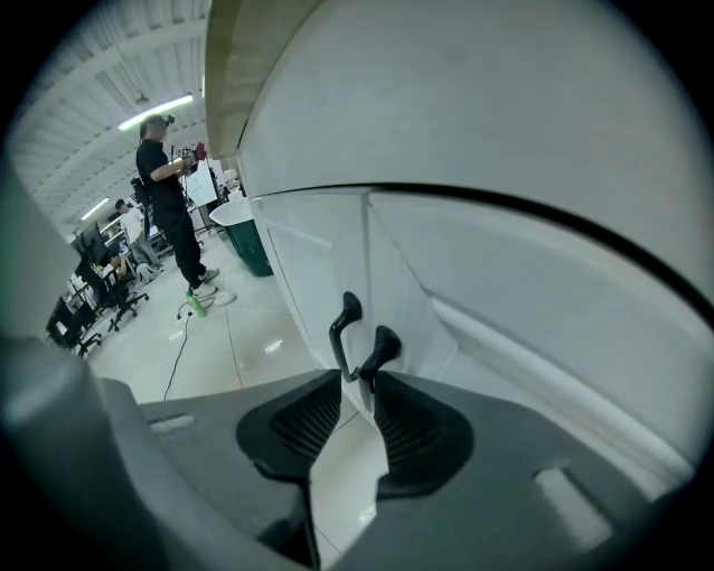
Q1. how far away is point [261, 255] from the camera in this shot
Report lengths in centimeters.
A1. 126 centimeters.

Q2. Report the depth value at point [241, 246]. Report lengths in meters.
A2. 1.16 meters.

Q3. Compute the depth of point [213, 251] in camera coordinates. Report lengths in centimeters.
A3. 209 centimeters.

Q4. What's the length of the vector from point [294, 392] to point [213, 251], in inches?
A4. 118 inches.

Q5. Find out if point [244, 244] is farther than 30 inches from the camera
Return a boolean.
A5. True

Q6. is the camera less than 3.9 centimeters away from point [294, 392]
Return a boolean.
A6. False

